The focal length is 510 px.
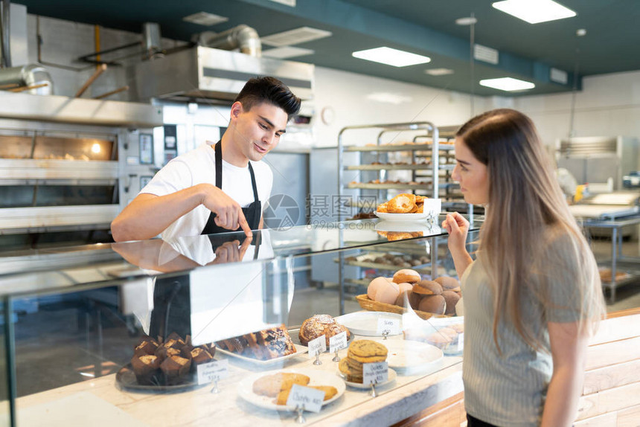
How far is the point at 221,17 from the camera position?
4738 millimetres

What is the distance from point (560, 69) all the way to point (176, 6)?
7455 millimetres

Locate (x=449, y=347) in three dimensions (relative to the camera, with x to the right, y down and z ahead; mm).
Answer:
(421, 438, 1666)

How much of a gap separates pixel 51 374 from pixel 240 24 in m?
4.50

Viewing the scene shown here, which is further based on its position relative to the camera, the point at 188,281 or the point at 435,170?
the point at 435,170

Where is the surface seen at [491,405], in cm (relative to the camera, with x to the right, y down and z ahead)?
(40, 45, 120)

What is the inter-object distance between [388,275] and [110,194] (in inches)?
120

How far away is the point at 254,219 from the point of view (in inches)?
83.5

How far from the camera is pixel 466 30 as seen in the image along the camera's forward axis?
6.25 meters

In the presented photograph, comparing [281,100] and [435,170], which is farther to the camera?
[435,170]

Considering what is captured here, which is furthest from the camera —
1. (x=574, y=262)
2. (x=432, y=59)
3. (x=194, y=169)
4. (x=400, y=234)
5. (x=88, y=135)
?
(x=432, y=59)

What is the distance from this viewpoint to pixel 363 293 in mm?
2004

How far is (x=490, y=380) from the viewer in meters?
1.20

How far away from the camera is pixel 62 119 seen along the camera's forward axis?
381cm

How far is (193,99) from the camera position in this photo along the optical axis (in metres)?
4.65

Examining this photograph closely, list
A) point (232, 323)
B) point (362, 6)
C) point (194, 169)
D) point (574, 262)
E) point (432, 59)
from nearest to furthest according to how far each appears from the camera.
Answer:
point (574, 262) < point (232, 323) < point (194, 169) < point (362, 6) < point (432, 59)

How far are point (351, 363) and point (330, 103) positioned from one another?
657 centimetres

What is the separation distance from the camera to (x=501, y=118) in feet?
3.71

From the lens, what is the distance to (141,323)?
4.12 feet

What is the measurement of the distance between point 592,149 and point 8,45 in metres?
9.66

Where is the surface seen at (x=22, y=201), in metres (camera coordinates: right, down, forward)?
(-2.18, -0.08, 3.75)

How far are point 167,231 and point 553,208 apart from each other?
144 cm
